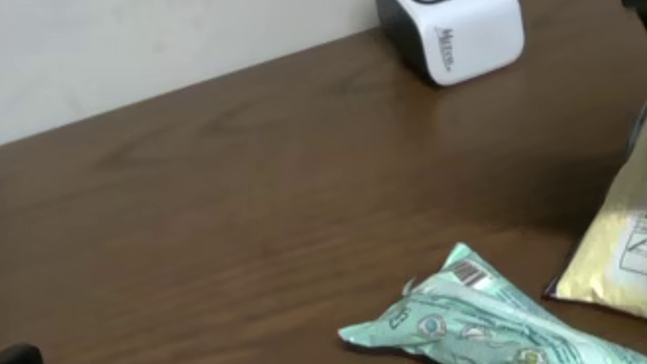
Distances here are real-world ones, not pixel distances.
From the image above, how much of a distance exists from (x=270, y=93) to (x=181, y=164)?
0.110 metres

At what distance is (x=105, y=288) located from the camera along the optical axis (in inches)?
14.92

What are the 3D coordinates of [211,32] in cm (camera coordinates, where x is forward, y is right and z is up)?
(57.4, -10.1, 13.5)

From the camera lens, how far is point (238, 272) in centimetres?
36.8

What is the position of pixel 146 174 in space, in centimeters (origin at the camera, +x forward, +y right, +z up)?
(47.6, -13.0, 0.6)

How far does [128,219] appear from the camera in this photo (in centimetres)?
43.2

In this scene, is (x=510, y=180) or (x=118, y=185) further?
(x=118, y=185)

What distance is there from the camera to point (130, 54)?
56.2cm

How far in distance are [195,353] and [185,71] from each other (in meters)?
0.325

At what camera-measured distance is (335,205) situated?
1.316ft

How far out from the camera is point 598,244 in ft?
1.018

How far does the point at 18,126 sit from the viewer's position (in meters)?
0.563

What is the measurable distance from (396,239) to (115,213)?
19.9cm

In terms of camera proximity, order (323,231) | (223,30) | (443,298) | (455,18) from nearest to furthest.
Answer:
(443,298) → (323,231) → (455,18) → (223,30)

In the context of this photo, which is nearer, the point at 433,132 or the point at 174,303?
the point at 174,303

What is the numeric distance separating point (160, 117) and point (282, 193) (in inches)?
7.12

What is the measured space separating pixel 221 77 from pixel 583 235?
367 mm

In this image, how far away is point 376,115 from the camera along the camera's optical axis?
48.3 cm

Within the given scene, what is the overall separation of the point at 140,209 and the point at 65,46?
0.637ft

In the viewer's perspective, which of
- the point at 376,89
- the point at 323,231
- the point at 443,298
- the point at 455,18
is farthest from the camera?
the point at 376,89

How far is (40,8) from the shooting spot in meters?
0.523

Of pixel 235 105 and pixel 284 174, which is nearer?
pixel 284 174

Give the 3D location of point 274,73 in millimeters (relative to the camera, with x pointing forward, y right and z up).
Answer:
(577, -44, 98)
